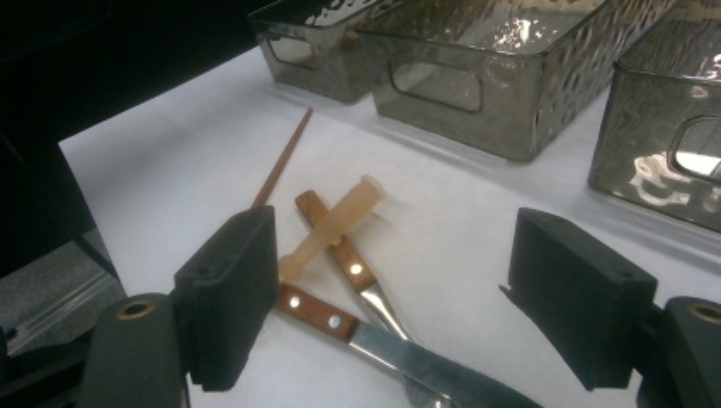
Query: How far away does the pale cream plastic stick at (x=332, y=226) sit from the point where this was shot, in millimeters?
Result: 216 millimeters.
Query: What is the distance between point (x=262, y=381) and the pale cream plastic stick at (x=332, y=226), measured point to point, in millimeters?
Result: 88 millimeters.
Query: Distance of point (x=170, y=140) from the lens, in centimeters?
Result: 39.8 centimeters.
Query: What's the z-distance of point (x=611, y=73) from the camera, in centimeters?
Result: 28.2 centimeters.
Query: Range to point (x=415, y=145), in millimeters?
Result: 293 millimeters.
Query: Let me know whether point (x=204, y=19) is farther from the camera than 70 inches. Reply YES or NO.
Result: NO.
